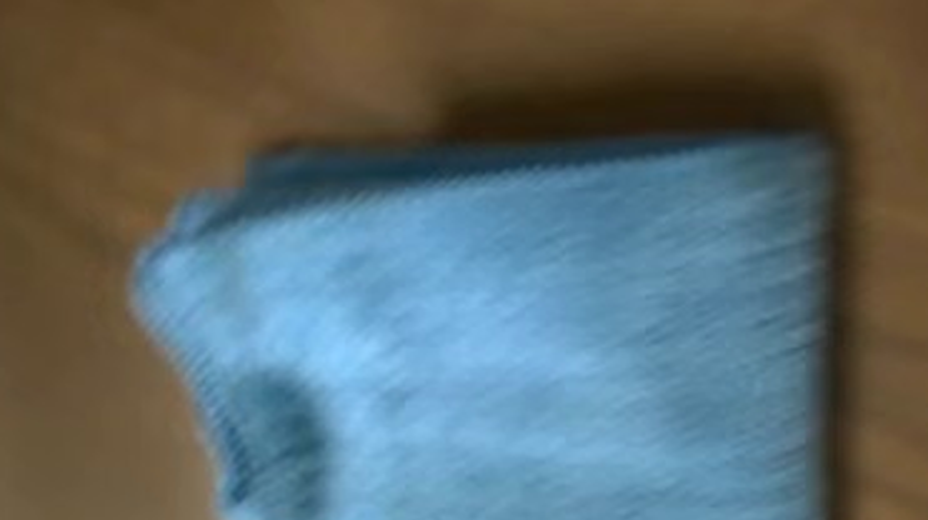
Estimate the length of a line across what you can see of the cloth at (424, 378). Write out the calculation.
True span ~ 15.7 cm
Edges: (185, 377), (816, 381)
Span in the image = sqrt((816 - 185)**2 + (381 - 377)**2) = 631 px
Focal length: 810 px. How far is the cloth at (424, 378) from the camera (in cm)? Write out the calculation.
Distance from the camera = focal length * true span / span in the image = 810 * 15.7 / 631 = 20.2 cm
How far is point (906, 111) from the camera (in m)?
0.179
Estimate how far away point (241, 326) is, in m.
0.200
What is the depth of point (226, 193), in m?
0.202
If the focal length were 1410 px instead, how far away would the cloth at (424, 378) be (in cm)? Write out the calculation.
Distance from the camera = focal length * true span / span in the image = 1410 * 15.7 / 631 = 35.1 cm
